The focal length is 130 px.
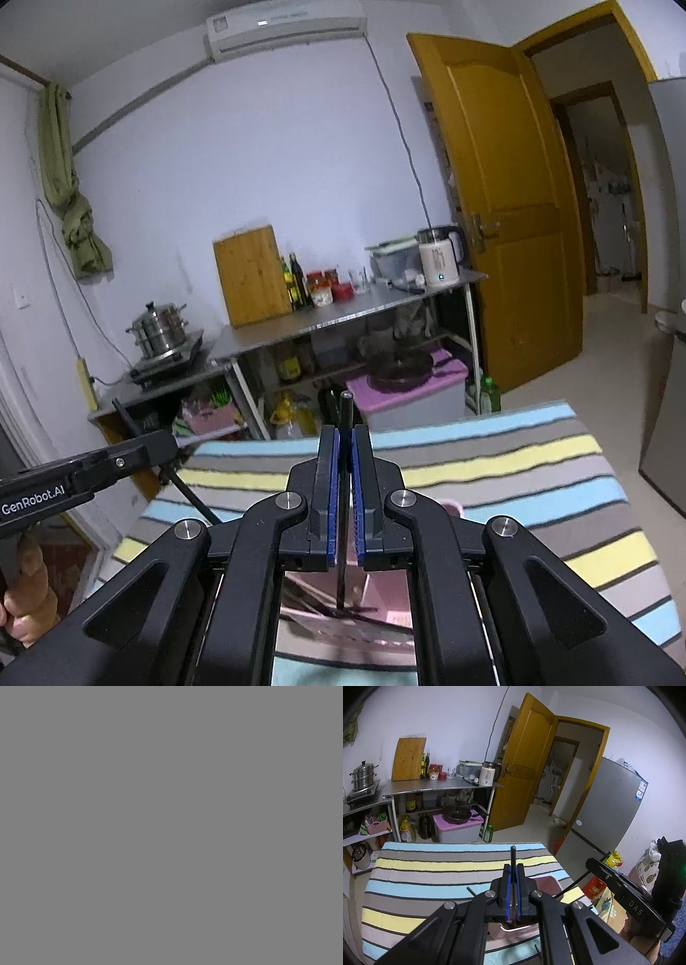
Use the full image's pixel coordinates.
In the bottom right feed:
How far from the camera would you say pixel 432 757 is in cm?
103.6

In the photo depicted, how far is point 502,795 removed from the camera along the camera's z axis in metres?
1.628

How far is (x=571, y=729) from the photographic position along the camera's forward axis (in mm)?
2152

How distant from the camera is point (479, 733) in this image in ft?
3.978

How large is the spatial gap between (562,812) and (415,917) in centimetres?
319.8

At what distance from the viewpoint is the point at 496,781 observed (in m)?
1.456

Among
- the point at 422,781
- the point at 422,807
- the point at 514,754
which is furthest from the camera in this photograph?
the point at 514,754

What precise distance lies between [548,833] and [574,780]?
4.536 feet

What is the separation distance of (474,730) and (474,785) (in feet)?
2.482

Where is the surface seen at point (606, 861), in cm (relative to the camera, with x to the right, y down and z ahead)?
(101.9, 30.6, 114.4)

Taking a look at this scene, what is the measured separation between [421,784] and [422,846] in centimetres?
79.6

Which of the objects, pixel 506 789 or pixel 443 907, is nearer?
pixel 443 907

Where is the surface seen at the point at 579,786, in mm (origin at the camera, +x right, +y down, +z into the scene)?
(1468, -1028, 2513)

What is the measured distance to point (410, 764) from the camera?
0.855 m

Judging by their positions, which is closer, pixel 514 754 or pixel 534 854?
pixel 534 854

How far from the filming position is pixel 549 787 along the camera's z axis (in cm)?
393.1

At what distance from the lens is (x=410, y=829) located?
1073 millimetres

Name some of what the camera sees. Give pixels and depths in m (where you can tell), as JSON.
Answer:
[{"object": "black chopstick", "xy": [513, 854]}, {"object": "kettle", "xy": [488, 776], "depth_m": 1.196}, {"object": "loose chopstick", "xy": [472, 891]}, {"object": "open yellow door", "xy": [525, 761], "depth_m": 1.535}, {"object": "cutting board", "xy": [408, 759]}, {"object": "purple-lidded bin", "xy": [459, 828], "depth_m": 1.262}]
